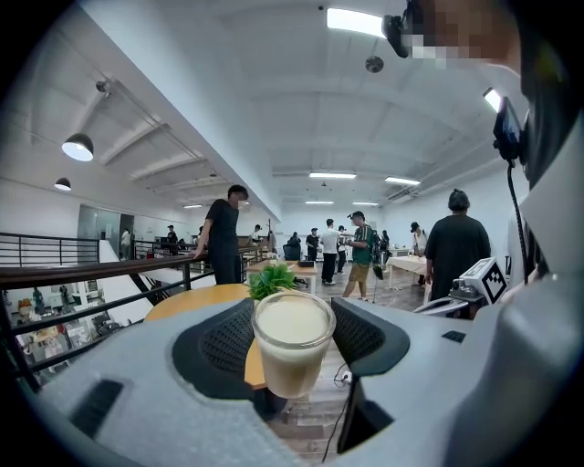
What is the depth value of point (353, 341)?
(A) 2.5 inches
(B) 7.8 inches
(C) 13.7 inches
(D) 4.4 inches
A
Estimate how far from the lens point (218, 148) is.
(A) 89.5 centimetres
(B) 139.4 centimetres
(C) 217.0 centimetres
B
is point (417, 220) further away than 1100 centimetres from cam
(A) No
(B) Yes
A
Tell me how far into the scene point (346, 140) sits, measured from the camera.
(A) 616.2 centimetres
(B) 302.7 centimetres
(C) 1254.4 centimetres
B
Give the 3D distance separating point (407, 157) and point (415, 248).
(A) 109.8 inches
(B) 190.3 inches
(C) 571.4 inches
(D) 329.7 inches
A
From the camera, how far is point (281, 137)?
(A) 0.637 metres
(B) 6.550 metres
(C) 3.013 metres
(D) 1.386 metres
C
